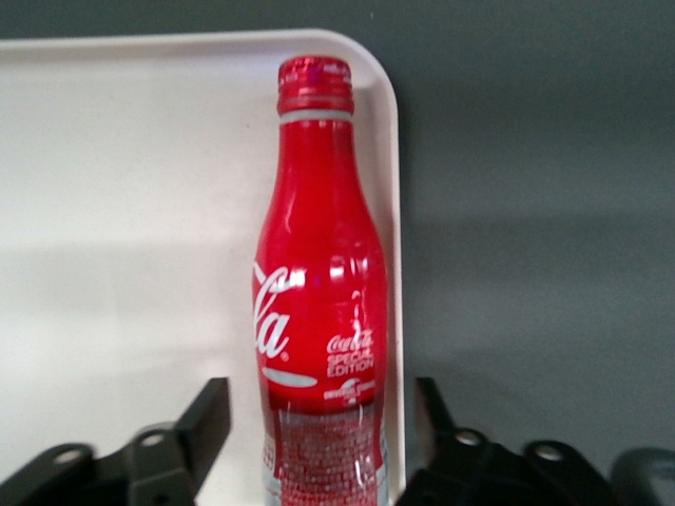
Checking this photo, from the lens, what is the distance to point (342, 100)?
0.148m

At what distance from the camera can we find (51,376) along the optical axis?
0.193 metres

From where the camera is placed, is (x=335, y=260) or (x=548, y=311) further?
(x=548, y=311)

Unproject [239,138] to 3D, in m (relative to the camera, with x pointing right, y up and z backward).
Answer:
(-0.047, 0.053, -0.185)

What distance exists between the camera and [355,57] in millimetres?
175

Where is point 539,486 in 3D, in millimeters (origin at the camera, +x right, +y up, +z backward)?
(44, -52, -89)

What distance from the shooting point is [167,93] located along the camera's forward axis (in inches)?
7.19

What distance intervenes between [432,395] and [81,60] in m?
0.202

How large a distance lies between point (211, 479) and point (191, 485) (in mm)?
137

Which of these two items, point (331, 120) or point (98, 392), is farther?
point (98, 392)

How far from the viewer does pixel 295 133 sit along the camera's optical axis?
0.477 feet

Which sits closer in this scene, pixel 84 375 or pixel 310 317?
pixel 310 317

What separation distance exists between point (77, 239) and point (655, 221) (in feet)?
0.899

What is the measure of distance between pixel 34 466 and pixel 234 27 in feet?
0.577

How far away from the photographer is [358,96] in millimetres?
183

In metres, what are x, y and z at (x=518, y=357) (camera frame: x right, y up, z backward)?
(0.086, -0.051, -0.199)

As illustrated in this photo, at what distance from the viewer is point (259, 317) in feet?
0.488

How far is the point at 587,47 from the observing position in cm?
18.5

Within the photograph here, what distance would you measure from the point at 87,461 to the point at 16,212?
5.69 inches

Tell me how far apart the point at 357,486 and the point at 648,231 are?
0.177 metres

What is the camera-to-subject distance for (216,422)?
129 millimetres
